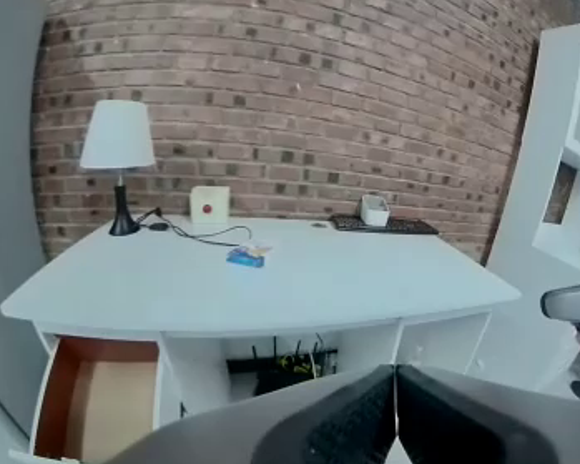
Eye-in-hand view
[request] Order the spot at (497, 50) and the packet by distance to the camera: which is closest?
[reply] The packet
